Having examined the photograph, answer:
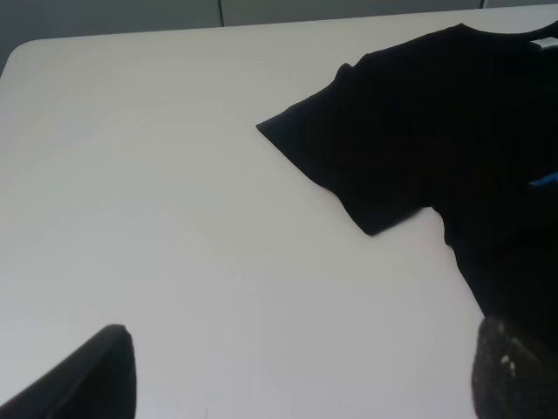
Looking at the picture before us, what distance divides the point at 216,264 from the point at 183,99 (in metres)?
0.220

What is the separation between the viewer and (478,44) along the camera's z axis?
61.8cm

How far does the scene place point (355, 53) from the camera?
2.050 ft

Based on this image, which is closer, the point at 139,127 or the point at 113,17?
the point at 139,127

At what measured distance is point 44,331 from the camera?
406mm

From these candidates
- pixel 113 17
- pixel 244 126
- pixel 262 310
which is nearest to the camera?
pixel 262 310

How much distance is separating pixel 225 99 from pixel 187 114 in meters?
0.046

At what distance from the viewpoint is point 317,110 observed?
55.8 centimetres

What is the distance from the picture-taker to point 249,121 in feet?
1.811

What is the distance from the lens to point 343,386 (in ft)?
1.228

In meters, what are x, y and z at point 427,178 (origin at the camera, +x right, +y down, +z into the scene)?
(0.134, -0.025, 0.477)

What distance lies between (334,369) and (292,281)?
79 mm

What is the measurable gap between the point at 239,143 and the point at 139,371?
24.3cm

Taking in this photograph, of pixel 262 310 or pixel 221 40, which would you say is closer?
pixel 262 310

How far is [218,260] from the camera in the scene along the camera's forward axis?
0.444 metres

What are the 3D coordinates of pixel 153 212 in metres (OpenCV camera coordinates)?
(-0.113, 0.005, 0.478)

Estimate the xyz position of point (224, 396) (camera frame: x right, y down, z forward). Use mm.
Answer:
(-37, 132, 372)

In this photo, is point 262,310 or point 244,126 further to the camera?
point 244,126

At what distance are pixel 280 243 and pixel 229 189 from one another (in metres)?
0.077

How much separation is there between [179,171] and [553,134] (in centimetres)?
35.3

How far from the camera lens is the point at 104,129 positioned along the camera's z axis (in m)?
0.549

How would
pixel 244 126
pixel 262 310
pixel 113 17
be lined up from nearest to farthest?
pixel 262 310 → pixel 244 126 → pixel 113 17

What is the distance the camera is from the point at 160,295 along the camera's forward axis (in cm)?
42.4
